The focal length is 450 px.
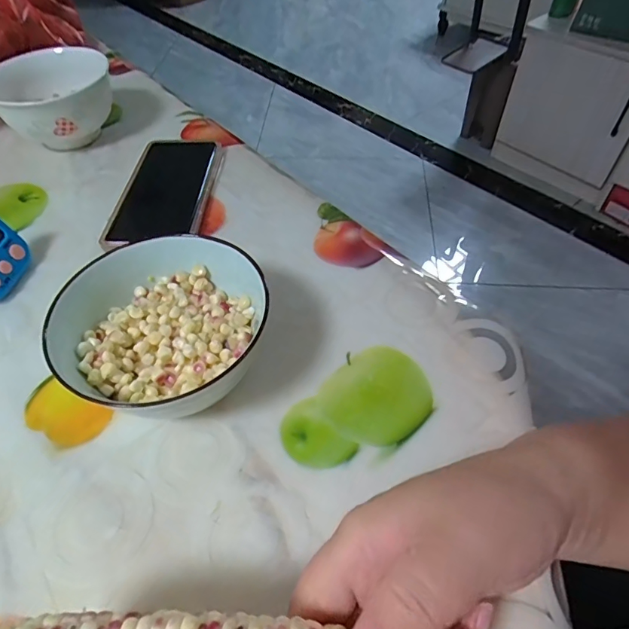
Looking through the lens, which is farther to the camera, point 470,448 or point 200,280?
point 200,280

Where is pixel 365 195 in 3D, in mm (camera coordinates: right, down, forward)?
(193, -452, 1735)

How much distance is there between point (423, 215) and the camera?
1695 millimetres

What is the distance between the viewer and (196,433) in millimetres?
272

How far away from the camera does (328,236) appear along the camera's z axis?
385 millimetres

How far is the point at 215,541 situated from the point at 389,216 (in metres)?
1.53

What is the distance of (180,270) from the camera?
30.3 cm

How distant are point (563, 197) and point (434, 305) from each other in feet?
5.73

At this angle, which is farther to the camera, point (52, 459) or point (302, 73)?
point (302, 73)

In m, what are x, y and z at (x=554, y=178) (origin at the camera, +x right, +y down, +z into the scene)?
(0.928, -0.524, 1.798)

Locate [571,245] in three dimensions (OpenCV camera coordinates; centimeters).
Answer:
(89.8, -24.0, 162.8)

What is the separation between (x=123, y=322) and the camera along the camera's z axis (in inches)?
11.11

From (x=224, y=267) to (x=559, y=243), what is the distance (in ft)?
5.37

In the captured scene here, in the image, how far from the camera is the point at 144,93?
554 mm

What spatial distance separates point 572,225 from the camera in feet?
5.59

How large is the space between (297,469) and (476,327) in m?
0.16

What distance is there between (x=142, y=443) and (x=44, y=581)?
0.08m

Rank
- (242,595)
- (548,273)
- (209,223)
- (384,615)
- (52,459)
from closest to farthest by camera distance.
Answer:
(384,615), (242,595), (52,459), (209,223), (548,273)

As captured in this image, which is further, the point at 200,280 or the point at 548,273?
the point at 548,273

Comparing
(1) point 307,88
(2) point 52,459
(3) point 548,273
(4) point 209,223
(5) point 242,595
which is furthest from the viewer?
(1) point 307,88

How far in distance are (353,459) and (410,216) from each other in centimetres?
151.6

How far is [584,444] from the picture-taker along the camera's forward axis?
0.20 meters

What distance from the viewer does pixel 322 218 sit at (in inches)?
15.65
